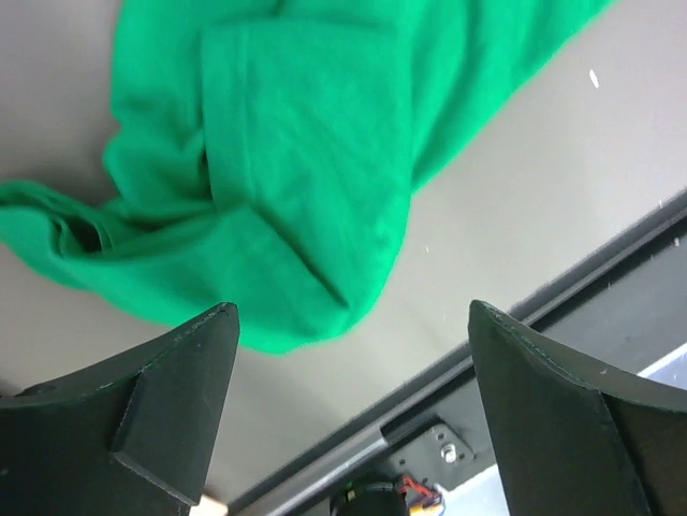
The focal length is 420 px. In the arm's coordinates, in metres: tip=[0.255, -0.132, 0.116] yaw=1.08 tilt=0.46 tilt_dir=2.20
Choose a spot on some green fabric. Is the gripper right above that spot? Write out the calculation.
Green fabric: at (287, 123)
Going straight down, the gripper lands at: (321, 230)
Error right in the picture ≈ -0.012 m
Error up in the picture ≈ 0.052 m
Picture right, in the arm's axes = (cos(yaw), sin(yaw)) = (cos(1.08), sin(1.08)) = (0.471, 0.882)
Picture up, in the arm's axes = (-sin(yaw), cos(yaw)) = (-0.882, 0.471)
Move = error right × picture right + error up × picture up = -0.012 × (0.471, 0.882) + 0.052 × (-0.882, 0.471) = (-0.052, 0.014) m
Target = tip + move = (0.255, -0.132) + (-0.052, 0.014) = (0.203, -0.118) m
Distance to move = √((-0.052)² + 0.014²) = 0.054 m
Lined up (within 0.02 m)? 0.054 ≥ 0.02, so no
